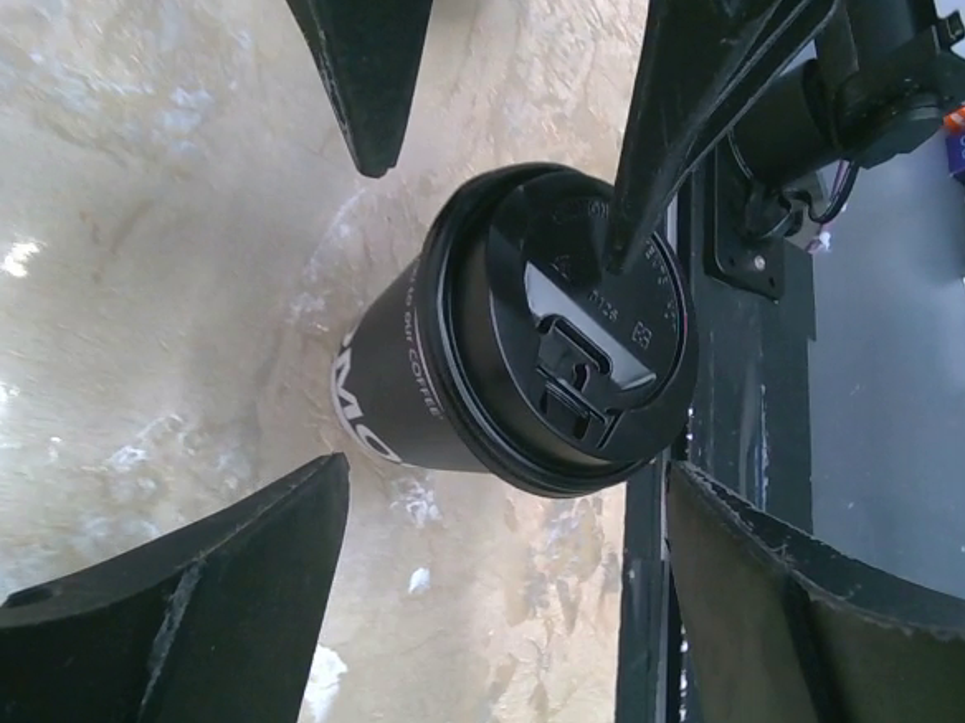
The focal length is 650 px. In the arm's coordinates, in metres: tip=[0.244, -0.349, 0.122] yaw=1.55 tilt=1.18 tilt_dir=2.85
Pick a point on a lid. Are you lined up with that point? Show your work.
Lid: pixel (592, 345)
Where the gripper would land, going straight down: (485, 477)
Error right in the picture ≈ 0.023 m
Error up in the picture ≈ 0.033 m
Picture right, in the arm's axes = (cos(yaw), sin(yaw)) = (cos(1.55), sin(1.55)) = (0.021, 1.000)
Picture up, in the arm's axes = (-sin(yaw), cos(yaw)) = (-1.000, 0.021)
Move = error right × picture right + error up × picture up = 0.023 × (0.021, 1.000) + 0.033 × (-1.000, 0.021) = (-0.033, 0.024) m
Target = tip + move = (0.244, -0.349) + (-0.033, 0.024) = (0.211, -0.325) m
Length of the move = √((-0.033)² + 0.024²) = 0.041 m
Lined up (within 0.02 m)? 0.041 ≥ 0.02, so no
